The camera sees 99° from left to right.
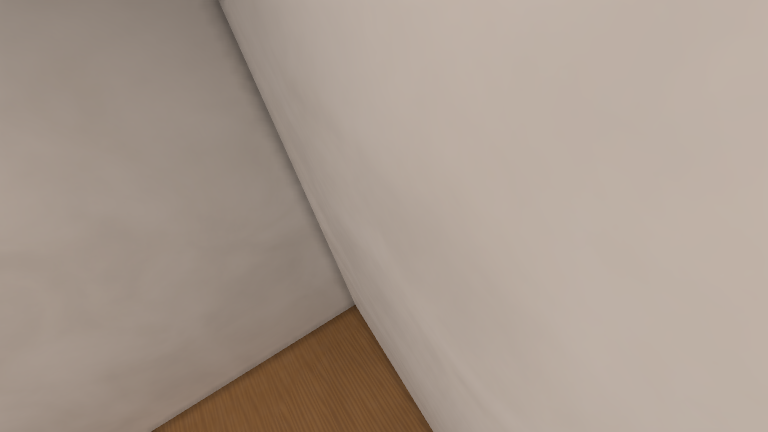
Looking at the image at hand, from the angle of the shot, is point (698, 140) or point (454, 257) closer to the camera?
point (698, 140)

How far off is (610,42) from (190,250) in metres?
1.175

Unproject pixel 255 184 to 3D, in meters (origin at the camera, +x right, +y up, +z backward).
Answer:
(-0.397, 0.097, -1.025)

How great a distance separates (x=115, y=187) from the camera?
0.825 m

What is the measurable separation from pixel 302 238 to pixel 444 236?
107.2 cm

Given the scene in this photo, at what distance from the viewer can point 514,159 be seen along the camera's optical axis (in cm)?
15.0

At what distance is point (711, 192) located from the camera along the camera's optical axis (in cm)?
8.9

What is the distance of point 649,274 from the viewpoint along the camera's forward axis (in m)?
0.118

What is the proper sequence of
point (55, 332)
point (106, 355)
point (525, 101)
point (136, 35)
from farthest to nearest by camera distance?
point (106, 355) → point (55, 332) → point (136, 35) → point (525, 101)

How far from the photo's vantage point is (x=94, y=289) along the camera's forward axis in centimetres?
95.6

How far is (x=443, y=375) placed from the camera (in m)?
0.555

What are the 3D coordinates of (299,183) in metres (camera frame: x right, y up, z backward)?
(-0.282, 0.109, -1.110)

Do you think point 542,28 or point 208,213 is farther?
point 208,213

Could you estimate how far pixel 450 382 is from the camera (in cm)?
53.2

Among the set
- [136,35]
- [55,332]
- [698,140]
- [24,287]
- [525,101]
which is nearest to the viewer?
[698,140]

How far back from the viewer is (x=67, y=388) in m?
1.114

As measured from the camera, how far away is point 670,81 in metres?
0.085

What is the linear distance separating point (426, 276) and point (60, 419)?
1589 millimetres

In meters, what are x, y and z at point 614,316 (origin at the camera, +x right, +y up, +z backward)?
(0.099, -0.043, -0.143)

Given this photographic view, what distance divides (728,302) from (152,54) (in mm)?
930

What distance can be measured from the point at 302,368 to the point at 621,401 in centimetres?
163.5

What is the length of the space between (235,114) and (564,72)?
0.911 metres
